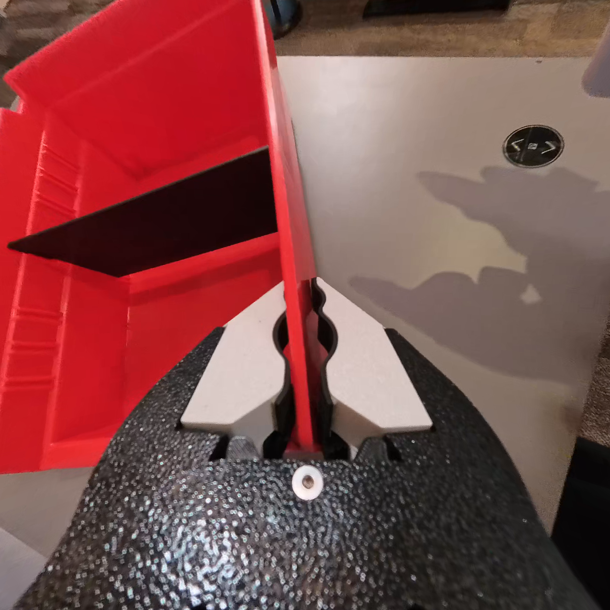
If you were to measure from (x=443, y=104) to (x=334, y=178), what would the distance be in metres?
0.103

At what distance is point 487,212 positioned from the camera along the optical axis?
0.588 feet

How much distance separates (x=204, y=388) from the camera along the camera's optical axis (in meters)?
0.073

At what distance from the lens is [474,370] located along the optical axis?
0.160 metres

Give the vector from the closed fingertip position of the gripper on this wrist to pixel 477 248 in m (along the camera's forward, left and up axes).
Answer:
(0.024, -0.119, 0.023)

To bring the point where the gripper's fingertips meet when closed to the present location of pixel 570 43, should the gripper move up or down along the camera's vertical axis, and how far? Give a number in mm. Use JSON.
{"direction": "up", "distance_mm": 889}

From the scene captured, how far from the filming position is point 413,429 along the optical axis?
64 millimetres

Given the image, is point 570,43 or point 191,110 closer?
point 191,110

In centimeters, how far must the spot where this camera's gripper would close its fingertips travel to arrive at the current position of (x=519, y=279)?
13.9

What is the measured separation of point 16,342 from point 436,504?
24.6 cm

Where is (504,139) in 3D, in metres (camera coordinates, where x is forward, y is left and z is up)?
(0.187, -0.146, 0.120)

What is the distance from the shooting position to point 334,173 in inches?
8.64

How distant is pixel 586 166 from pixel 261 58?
0.213m

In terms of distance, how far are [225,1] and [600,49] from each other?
0.213 meters

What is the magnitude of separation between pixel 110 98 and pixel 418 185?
0.263 meters

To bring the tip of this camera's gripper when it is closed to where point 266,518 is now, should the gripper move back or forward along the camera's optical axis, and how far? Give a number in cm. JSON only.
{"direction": "back", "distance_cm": 10.7}

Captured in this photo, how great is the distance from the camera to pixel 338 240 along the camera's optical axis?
0.672ft

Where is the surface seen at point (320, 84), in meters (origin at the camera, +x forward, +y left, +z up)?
(0.245, -0.015, 0.211)

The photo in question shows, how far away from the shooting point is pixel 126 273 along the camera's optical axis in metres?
0.236

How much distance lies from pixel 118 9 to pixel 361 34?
1.457 meters

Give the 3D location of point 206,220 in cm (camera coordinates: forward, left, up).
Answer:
(18.1, 7.0, 6.0)

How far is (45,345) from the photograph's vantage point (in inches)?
7.15

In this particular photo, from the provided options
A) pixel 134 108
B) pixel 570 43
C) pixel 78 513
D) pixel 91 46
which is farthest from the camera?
pixel 570 43

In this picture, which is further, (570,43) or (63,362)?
(570,43)

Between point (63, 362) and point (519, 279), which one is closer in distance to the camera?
point (519, 279)

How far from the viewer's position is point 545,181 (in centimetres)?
17.3

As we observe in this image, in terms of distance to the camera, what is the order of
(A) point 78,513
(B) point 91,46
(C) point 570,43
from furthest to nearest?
1. (C) point 570,43
2. (B) point 91,46
3. (A) point 78,513
